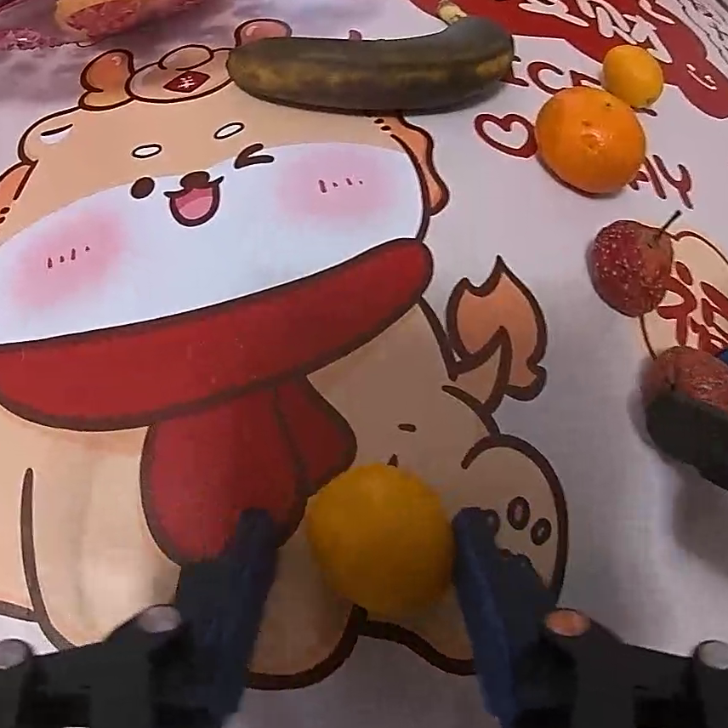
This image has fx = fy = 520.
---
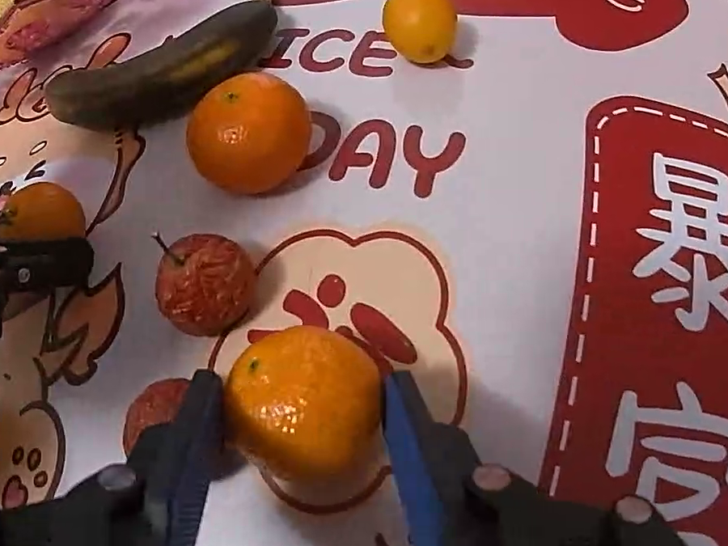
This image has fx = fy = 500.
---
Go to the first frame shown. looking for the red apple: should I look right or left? right
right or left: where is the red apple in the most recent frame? left
